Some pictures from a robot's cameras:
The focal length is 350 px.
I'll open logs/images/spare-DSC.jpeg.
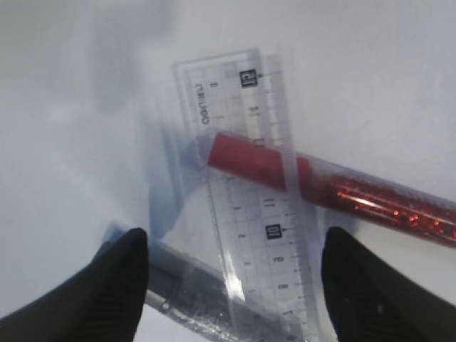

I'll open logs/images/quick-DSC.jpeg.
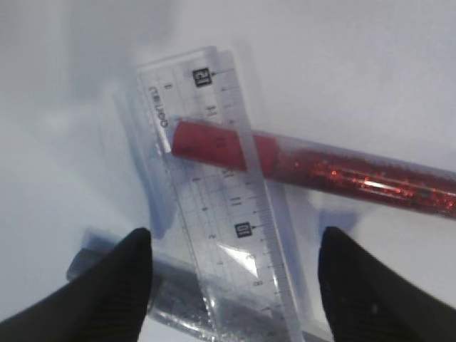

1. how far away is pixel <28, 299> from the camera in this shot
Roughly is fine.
Pixel <28, 299> has a depth from the camera of 14 centimetres.
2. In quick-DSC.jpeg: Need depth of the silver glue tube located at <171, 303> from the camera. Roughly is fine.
The silver glue tube located at <171, 303> has a depth from the camera of 13 centimetres.
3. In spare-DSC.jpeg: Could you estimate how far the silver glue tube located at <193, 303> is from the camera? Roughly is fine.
Seen from the camera, the silver glue tube located at <193, 303> lies at a depth of 13 centimetres.
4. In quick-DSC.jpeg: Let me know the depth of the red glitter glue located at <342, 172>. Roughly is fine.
The red glitter glue located at <342, 172> is at a depth of 11 centimetres.
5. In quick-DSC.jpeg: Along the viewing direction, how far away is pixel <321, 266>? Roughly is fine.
Relative to the camera, pixel <321, 266> sits at a depth of 11 centimetres.
